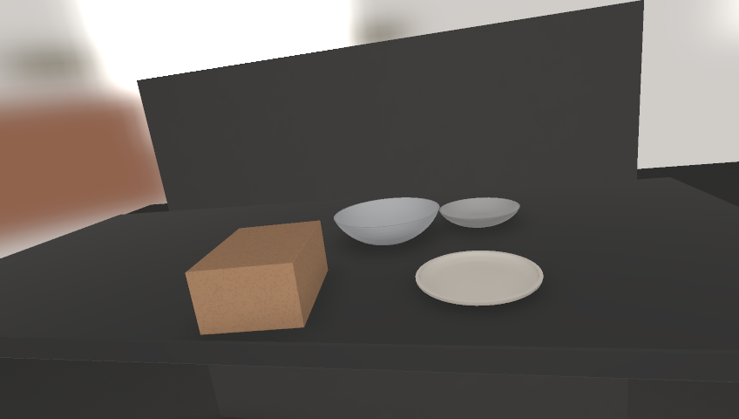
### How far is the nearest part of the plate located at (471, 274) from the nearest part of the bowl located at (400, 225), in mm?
76

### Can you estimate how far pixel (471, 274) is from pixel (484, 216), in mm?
248

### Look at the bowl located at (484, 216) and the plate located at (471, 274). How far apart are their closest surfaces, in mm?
99

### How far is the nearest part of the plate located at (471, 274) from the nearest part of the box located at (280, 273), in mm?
124

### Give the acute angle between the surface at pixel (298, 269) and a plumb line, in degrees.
1

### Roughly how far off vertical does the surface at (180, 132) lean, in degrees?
0

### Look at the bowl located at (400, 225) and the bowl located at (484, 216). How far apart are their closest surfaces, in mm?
14

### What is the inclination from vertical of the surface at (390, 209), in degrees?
38

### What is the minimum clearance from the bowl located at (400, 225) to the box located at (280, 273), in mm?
62

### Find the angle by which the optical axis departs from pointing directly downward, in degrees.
75

